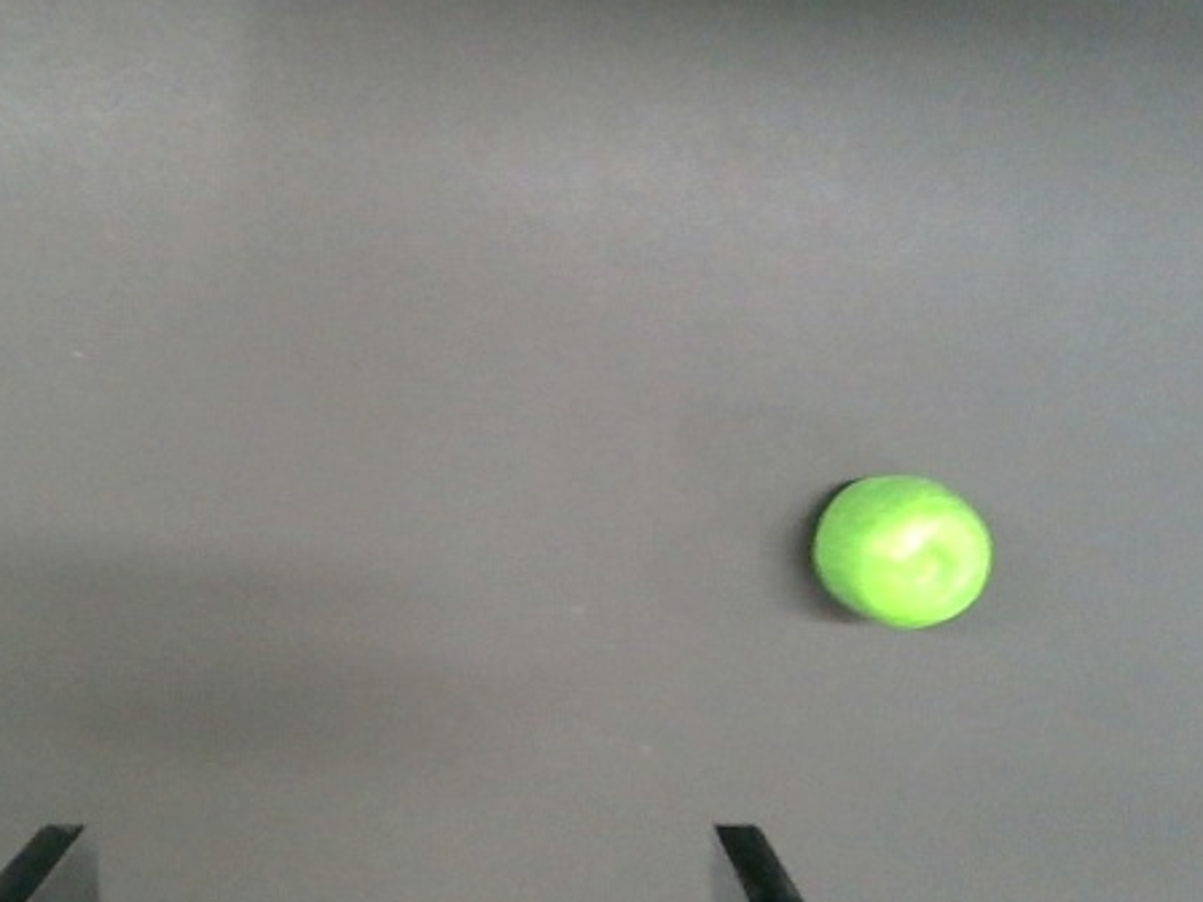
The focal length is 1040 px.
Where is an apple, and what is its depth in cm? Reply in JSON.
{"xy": [906, 548], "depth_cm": 46.6}
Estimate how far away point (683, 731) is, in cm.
55.8
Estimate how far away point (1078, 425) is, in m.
0.52
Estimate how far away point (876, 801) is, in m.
0.56
